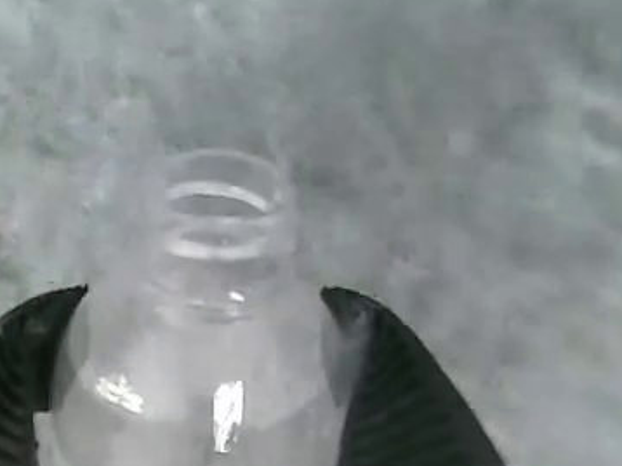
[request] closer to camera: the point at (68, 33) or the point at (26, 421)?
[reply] the point at (26, 421)
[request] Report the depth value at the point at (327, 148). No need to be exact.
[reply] about 5 in
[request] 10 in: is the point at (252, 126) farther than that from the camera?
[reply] no
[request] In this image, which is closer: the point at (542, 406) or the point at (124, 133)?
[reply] the point at (124, 133)
